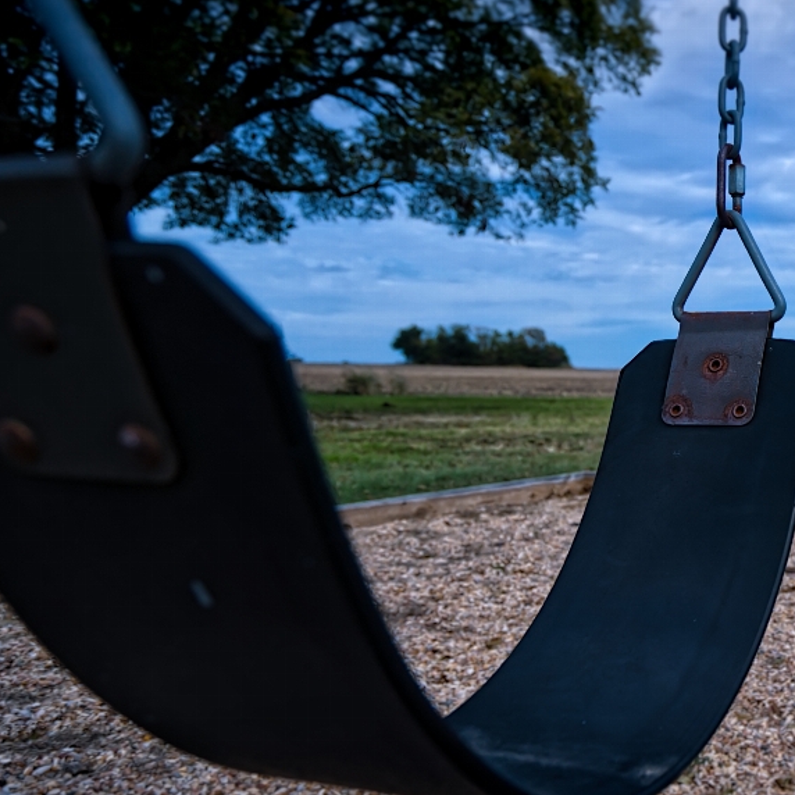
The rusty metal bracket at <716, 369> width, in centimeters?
roughly 6.5 cm
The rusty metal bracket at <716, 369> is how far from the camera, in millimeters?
Around 1081 mm.
